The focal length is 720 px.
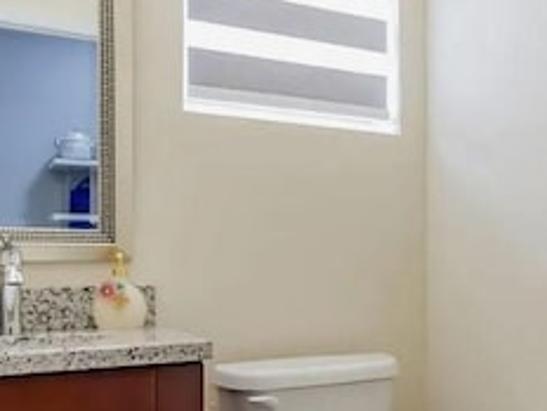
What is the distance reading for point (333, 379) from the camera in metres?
1.74

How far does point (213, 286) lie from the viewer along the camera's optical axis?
1960 millimetres

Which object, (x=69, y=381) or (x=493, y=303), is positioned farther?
(x=493, y=303)

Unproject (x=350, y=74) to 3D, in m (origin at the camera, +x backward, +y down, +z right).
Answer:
(-2.24, -0.38, 0.24)

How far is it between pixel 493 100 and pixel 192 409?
1119 millimetres

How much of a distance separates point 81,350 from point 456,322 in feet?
3.53

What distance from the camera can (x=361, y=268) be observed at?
2102 mm

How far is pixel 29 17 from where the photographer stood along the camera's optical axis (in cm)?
190

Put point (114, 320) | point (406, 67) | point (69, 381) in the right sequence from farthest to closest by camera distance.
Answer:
point (406, 67) → point (114, 320) → point (69, 381)

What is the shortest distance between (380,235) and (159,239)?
0.62 metres

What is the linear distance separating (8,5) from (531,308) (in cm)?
139

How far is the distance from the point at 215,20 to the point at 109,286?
0.79m

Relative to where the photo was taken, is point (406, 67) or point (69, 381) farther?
point (406, 67)

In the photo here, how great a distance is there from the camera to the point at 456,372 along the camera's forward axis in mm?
1992

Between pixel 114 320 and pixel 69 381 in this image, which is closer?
pixel 69 381

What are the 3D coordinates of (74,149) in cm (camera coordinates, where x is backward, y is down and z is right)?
(-189, -11, -44)

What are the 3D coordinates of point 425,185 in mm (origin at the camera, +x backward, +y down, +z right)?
(-2194, -62, 465)

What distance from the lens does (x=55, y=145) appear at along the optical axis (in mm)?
1879

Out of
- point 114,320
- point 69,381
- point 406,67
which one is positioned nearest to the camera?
point 69,381

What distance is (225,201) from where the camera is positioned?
6.57 ft

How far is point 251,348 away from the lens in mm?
1964

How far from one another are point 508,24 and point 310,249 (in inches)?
31.4

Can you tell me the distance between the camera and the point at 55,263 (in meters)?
1.86
